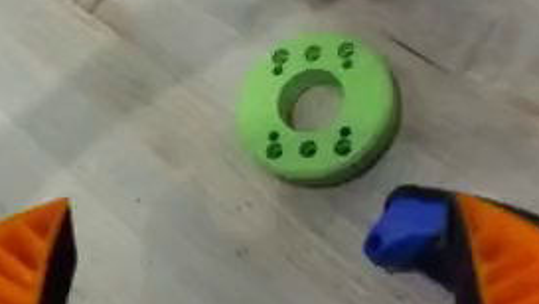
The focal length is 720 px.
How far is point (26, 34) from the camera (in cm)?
51.8
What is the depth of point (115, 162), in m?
0.455
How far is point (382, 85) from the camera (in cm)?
38.3
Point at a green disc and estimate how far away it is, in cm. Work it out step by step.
Position in the image: (320, 156)
Edges: (239, 109), (397, 109)
Size in pixels = 397 - 239 = 158 px
True size ≈ 8.8 cm
Distance from the camera = focal length · true size / size in pixels = 720 · 8.8 / 158 = 40.1 cm
